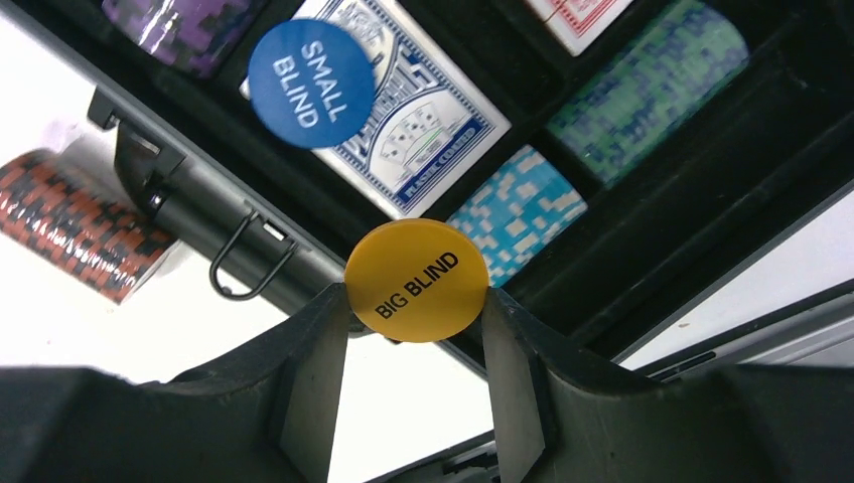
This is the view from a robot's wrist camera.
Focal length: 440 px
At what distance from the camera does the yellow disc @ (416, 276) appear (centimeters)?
Maybe 14.3 centimeters.

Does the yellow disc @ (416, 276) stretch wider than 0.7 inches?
yep

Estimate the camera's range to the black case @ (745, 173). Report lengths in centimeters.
The camera is 19.7 centimeters from the black case @ (745, 173).

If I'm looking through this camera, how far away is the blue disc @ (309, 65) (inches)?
Roughly 6.6 inches from the viewpoint.

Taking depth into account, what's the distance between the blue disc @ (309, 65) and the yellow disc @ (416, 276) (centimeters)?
~9.2 centimeters

